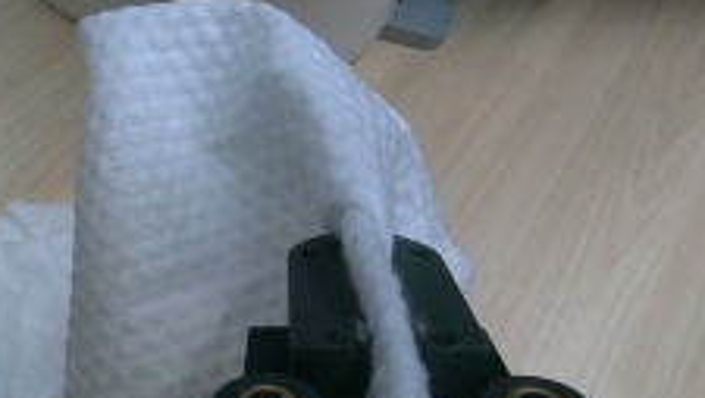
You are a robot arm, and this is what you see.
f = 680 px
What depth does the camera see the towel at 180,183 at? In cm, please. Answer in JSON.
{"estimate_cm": 14.4}
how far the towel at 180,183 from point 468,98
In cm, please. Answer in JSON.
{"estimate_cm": 21.9}
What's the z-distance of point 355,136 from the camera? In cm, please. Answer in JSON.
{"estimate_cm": 13.1}
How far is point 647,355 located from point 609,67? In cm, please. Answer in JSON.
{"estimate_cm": 15.9}
